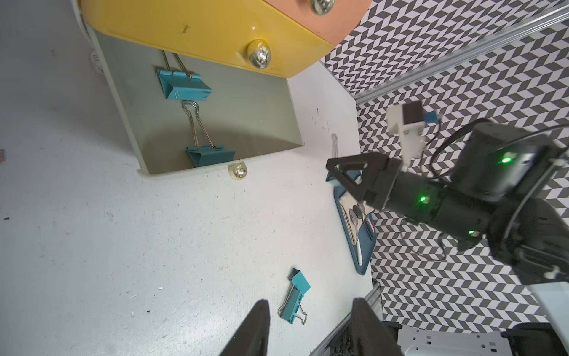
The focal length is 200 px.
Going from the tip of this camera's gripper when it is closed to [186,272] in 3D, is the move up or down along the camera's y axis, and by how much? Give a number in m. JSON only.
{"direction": "down", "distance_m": 0.046}

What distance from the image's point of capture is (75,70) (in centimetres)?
19.1

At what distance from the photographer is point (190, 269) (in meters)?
0.253

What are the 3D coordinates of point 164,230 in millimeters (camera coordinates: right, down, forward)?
(-162, 44, 235)

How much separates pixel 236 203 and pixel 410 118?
278 millimetres

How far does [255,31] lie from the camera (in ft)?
0.585

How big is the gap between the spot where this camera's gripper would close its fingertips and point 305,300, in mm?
376

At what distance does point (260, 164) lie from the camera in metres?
0.374

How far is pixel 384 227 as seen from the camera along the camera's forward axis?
2.718 ft

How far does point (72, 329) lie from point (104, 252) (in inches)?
2.32

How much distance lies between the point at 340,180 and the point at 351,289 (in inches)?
17.47

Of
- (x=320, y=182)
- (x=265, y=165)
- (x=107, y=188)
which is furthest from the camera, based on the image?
(x=320, y=182)

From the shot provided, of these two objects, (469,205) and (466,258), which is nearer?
(469,205)

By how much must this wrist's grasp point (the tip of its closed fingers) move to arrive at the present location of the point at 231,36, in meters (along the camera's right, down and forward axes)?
(-0.061, -0.178, 0.080)

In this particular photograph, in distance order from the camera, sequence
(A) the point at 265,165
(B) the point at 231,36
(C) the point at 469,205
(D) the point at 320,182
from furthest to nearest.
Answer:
(D) the point at 320,182, (A) the point at 265,165, (C) the point at 469,205, (B) the point at 231,36

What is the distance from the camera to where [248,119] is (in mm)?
309

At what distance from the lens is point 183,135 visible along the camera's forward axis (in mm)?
260

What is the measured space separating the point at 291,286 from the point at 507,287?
27.33 inches

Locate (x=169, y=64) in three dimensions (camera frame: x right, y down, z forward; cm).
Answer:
(-16.1, -14.5, 24.3)

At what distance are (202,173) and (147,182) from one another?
6.6cm

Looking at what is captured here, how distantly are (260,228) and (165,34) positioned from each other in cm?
26.9

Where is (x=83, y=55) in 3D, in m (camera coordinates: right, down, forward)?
(-0.214, -0.125, 0.197)

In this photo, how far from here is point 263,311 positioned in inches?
3.28

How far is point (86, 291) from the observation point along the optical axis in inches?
7.11

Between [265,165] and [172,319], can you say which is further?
[265,165]

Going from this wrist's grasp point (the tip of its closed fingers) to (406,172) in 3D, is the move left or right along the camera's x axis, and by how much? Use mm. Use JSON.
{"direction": "right", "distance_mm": 137}

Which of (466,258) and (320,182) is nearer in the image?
(320,182)
